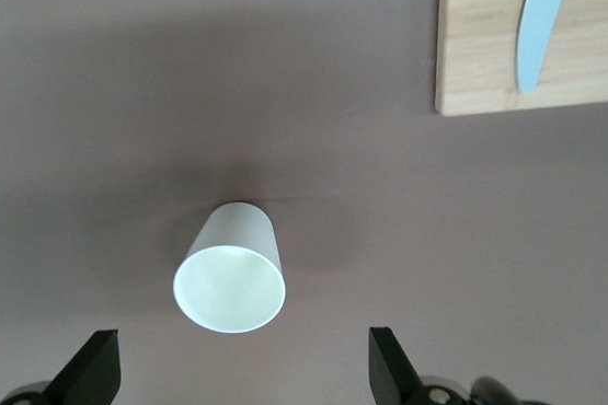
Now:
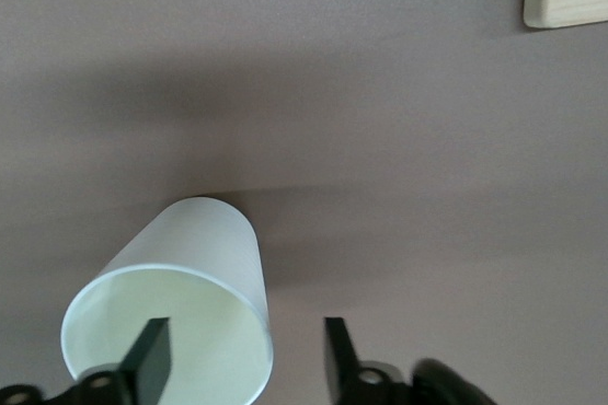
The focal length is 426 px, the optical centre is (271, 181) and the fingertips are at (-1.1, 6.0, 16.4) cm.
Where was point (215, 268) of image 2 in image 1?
[262, 251]
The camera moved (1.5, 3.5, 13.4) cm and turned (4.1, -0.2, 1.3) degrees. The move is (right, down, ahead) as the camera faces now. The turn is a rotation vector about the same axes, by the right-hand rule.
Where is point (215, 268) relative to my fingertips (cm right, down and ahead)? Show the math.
Match in image 1: (262, 251)
Lens distortion: small
With the camera's turn undone = (262, 251) rotated by (-4.1, 0.2, -1.3) degrees = (265, 283)
Shift in x = 265 − 215 = 50 px
Pixels from centre = 265 − 271 = -6 px
Depth = (focal length × move right − pixels from centre × move ahead) ÷ shift = (426 × 1.5 − (-6) × 13.4) ÷ 50 = (639 − (-80.4)) ÷ 50 = 719.4 ÷ 50 = 14.4 cm
Right of the camera = (x − centre x) × depth ÷ focal length = (215 − 271) × 14.4 ÷ 426 = -1.9 cm
Down from the camera = (y − centre y) × depth ÷ focal length = (268 − 181) × 14.4 ÷ 426 = 2.9 cm
From the fingertips = (right, down, depth) − fingertips = (-1.9, 2.9, 14.4) − (-1.1, 6.0, 16.4) = (-0.8, -3.1, -2.0) cm
Would closing now pinch that exact spot? no
